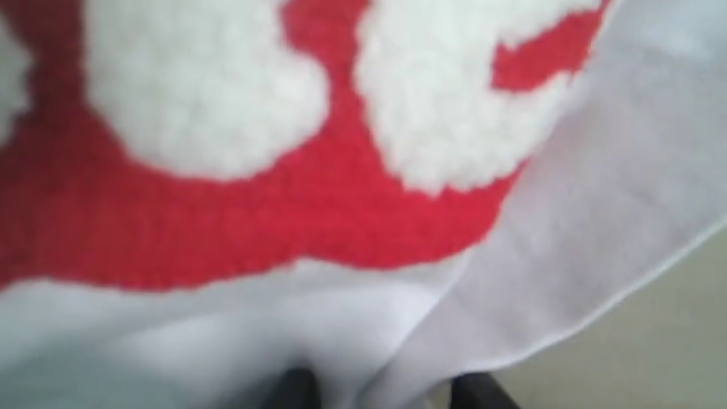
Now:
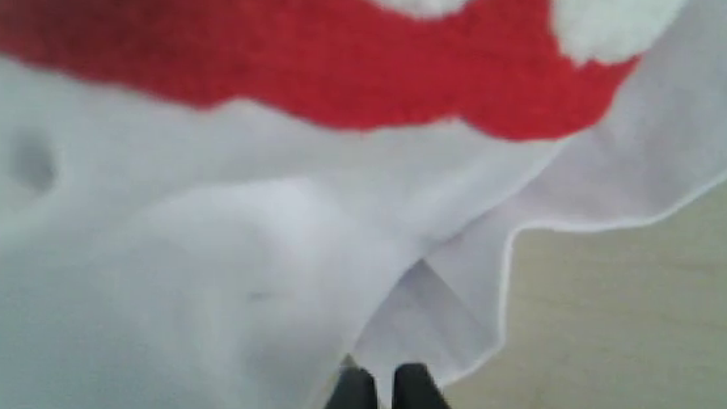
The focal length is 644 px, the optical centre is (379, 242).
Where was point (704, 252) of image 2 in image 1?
[678, 377]
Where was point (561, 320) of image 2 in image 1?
out of view
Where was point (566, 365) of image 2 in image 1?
out of view
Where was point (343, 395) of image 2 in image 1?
on the gripper
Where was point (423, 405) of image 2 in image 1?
on the gripper
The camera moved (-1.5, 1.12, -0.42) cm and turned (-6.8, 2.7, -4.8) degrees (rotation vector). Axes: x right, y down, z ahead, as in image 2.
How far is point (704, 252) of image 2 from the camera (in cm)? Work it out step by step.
In image 1: (678, 377)
Lens distortion: small
With the camera's turn undone = (678, 377) rotated by (6.8, -2.7, 4.8) degrees = (628, 319)
Disparity in x = 628 - 704 = -76 px
Pixels from centre = 628 - 379 = 249 px
Depth = (focal length · move right - pixels from centre · move ahead) / disparity = (644 · (-1.5) - 249 · (-0.42)) / (-76) = (-966 - (-104.58)) / (-76) = -861.42 / (-76) = 11.3 cm
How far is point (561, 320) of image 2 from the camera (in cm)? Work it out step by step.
In image 1: out of view, so can't triangulate
Depth ≈ 12.6 cm
